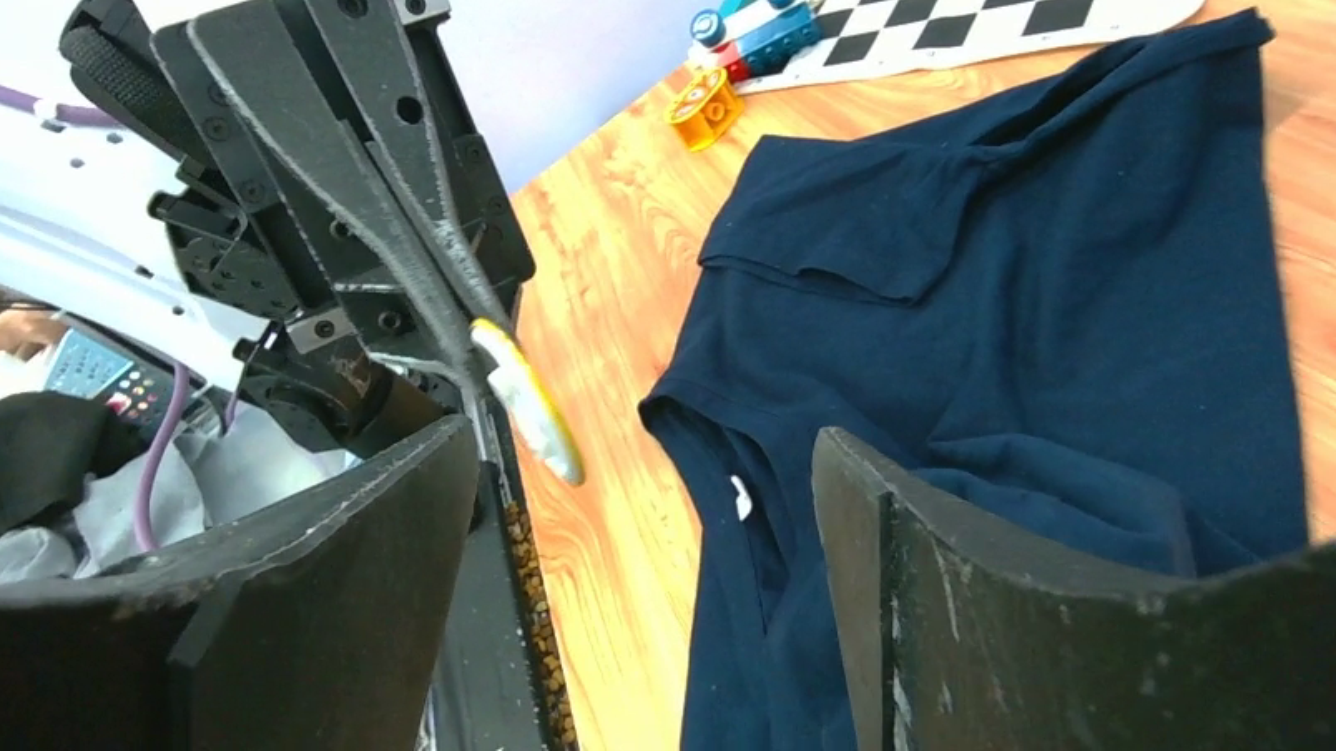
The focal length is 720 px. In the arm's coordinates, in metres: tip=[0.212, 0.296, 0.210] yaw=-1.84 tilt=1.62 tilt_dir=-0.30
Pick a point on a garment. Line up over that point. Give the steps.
Garment: pixel (987, 293)
Spot straight below the gripper: (903, 692)
Gap right in the picture ≈ 0.082 m
Gap up in the picture ≈ 0.160 m
Picture right, in the arm's axes = (cos(yaw), sin(yaw)) = (cos(-1.84), sin(-1.84)) = (-0.266, -0.964)
Picture up, in the arm's axes = (-sin(yaw), cos(yaw)) = (0.964, -0.266)
Move = gap right × picture right + gap up × picture up = 0.082 × (-0.266, -0.964) + 0.160 × (0.964, -0.266) = (0.132, -0.122) m
New position = tip + move = (0.212, 0.296) + (0.132, -0.122) = (0.344, 0.174) m
Length of the move = √(0.132² + (-0.122)²) = 0.180 m
Lined up before moving (within 0.02 m)? 0.180 ≥ 0.02, so no
